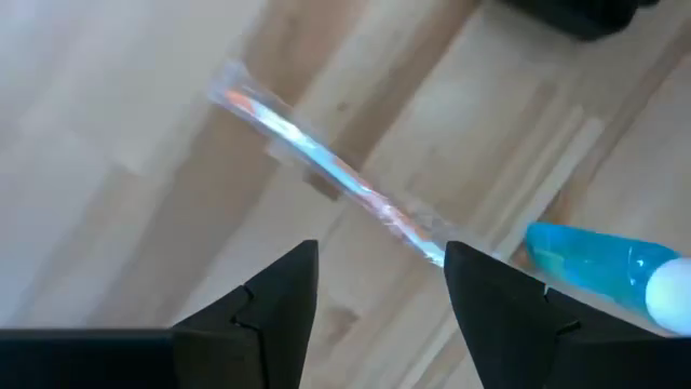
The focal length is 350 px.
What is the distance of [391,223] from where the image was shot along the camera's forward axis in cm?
17.5

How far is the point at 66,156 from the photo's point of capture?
16.9 cm

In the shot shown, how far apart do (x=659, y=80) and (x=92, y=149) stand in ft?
0.936

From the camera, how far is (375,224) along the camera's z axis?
0.174 m

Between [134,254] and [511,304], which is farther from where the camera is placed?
[134,254]

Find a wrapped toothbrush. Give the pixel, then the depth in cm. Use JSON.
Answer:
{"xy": [323, 168], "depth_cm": 17.3}

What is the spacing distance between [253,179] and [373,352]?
0.346 ft

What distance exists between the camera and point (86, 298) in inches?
6.74

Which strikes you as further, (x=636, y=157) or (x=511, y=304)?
(x=636, y=157)

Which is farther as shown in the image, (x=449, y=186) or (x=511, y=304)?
(x=449, y=186)

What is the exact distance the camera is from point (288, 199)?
173 mm

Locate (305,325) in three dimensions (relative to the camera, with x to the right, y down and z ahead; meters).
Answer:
(-0.011, 0.032, 0.088)

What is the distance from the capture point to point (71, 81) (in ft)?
0.551

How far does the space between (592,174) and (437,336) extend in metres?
0.114

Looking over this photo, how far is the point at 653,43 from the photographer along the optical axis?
0.573ft

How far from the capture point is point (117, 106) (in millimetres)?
169

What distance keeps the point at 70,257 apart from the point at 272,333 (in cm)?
16.3

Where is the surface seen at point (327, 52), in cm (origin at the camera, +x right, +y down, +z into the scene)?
(-1.0, -7.1, 17.1)
